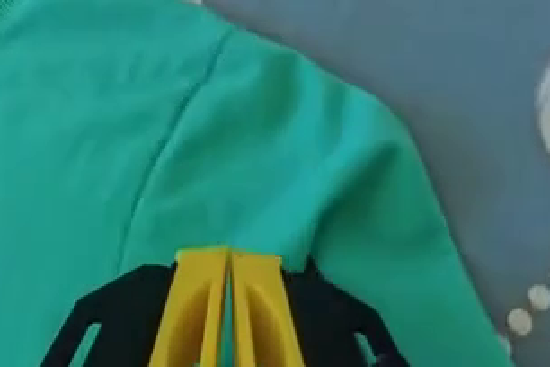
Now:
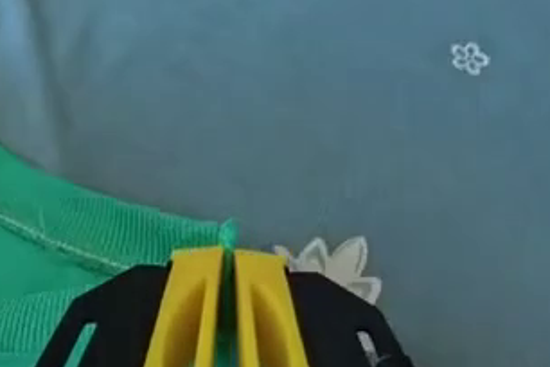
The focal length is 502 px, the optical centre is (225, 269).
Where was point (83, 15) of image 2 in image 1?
out of view
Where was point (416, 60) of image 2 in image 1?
out of view
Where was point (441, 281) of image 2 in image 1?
out of view
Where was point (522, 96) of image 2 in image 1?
out of view
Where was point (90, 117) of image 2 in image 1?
out of view
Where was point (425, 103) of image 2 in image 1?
out of view
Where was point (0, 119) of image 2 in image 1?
out of view
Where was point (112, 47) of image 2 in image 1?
out of view
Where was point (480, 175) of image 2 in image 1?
out of view
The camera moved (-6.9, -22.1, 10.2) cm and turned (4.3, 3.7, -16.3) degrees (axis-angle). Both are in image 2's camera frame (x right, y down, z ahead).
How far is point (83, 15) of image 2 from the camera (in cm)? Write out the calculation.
Match in image 1: out of view, so can't triangulate
Depth ≈ 30.1 cm
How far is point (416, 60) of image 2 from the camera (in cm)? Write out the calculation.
Match in image 1: out of view, so can't triangulate
Depth ≈ 26.4 cm
